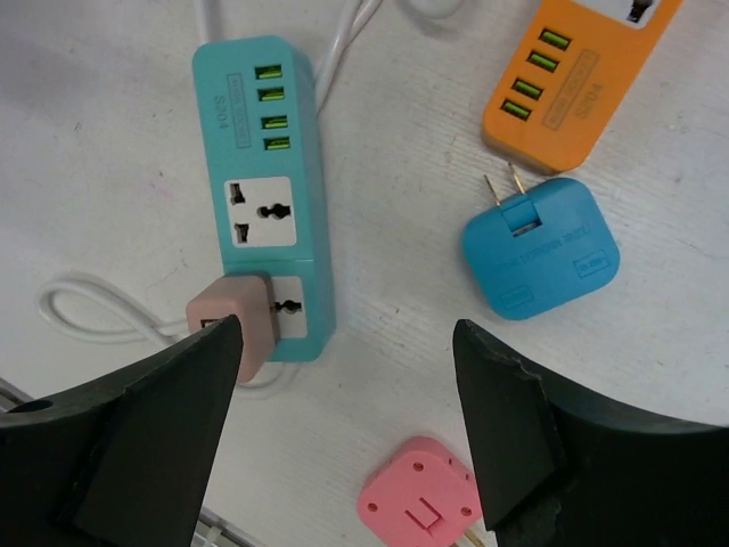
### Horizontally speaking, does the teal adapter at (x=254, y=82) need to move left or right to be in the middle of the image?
right

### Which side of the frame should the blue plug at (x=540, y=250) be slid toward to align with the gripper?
left

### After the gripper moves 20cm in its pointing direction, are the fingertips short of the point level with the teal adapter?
no

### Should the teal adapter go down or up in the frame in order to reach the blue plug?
down

